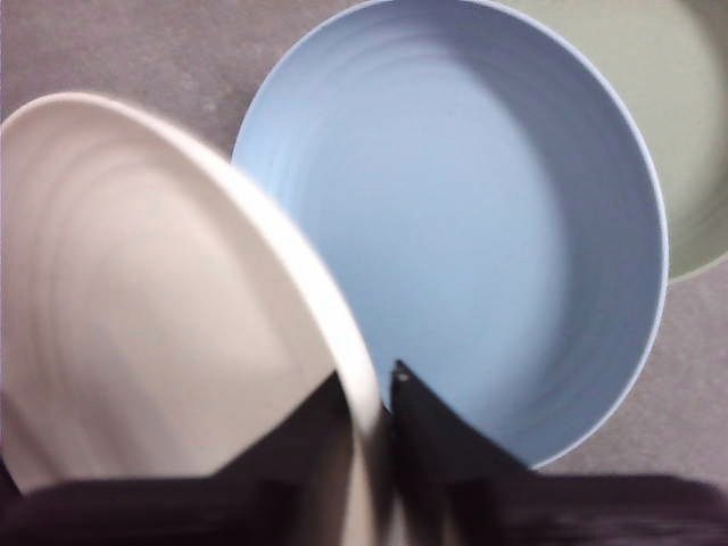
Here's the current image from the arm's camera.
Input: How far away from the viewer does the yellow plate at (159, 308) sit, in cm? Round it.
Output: approximately 18 centimetres
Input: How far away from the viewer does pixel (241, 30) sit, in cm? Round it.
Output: approximately 42 centimetres
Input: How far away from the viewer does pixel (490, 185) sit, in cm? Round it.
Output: approximately 22 centimetres
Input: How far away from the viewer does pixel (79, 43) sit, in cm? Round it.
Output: approximately 38 centimetres
